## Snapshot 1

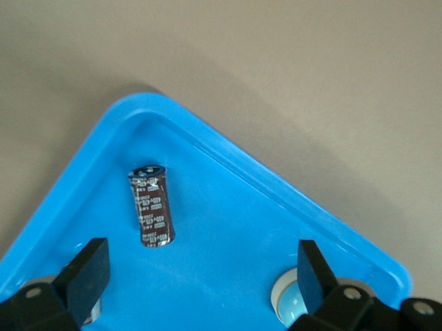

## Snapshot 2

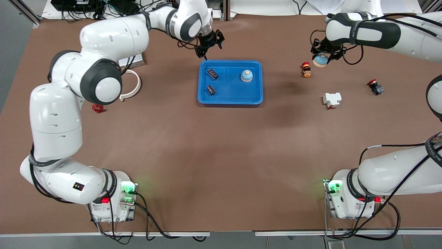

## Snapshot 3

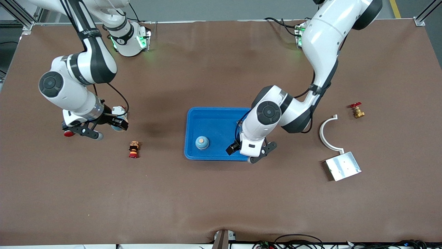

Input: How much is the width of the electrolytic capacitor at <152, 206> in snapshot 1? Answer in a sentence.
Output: The electrolytic capacitor at <152, 206> in snapshot 1 is roughly 25 mm across.
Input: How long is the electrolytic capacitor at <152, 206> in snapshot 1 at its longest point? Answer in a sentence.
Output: The longest side of the electrolytic capacitor at <152, 206> in snapshot 1 is approximately 66 mm.
